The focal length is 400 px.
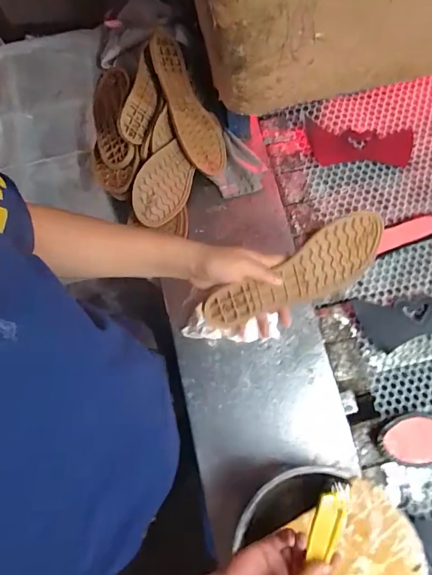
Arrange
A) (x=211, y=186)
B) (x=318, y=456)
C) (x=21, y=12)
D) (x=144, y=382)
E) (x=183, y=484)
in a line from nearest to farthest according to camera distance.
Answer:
1. (x=144, y=382)
2. (x=318, y=456)
3. (x=211, y=186)
4. (x=183, y=484)
5. (x=21, y=12)

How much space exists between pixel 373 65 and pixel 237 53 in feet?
0.685

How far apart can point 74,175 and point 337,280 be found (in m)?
0.503

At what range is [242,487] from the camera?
24.16 inches

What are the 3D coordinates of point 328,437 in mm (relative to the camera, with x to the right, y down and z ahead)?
(177, 232, 622)

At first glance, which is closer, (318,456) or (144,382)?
(144,382)

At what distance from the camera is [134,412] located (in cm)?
39.1

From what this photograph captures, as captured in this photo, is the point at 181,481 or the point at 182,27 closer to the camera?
the point at 182,27

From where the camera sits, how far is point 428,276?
676 millimetres

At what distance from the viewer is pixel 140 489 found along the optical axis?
0.366 metres

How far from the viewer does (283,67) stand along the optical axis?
1.780 ft

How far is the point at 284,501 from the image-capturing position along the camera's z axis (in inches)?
23.39

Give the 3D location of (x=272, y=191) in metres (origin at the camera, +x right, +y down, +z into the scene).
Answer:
(0.104, -0.175, 0.702)

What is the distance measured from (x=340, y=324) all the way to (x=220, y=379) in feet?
0.737

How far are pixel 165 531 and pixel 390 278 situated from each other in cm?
59.9

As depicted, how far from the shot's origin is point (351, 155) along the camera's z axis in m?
0.731

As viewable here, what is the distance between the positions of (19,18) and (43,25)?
0.208 feet

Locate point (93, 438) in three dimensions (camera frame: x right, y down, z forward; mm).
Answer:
(-99, 122, 343)

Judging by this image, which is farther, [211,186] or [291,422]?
[211,186]

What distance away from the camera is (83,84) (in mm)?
777

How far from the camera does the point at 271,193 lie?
0.703m

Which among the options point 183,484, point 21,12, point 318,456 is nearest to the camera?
point 318,456

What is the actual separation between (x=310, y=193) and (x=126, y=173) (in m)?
0.332
